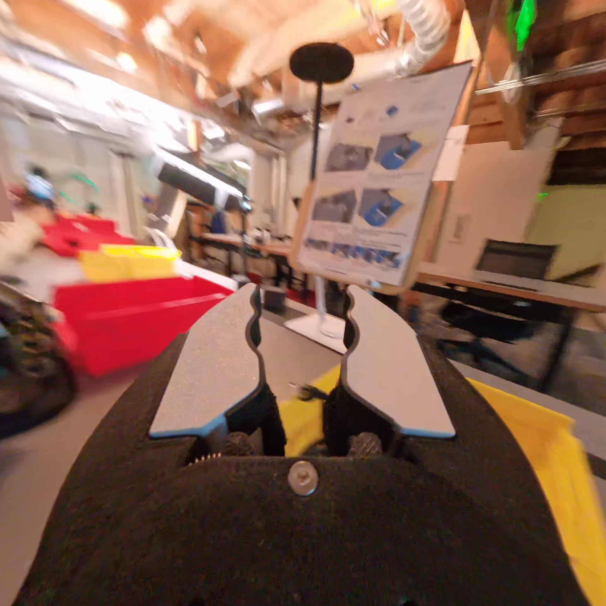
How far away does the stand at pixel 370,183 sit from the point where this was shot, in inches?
That's 21.8 inches.

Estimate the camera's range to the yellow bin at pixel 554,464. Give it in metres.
0.235 metres from the camera.

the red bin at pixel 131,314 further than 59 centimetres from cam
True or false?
false

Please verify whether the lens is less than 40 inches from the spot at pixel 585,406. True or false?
false

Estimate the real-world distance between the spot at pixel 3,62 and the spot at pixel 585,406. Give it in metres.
Approximately 8.242 metres.

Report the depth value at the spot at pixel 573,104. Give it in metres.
I'd say 4.149 metres.

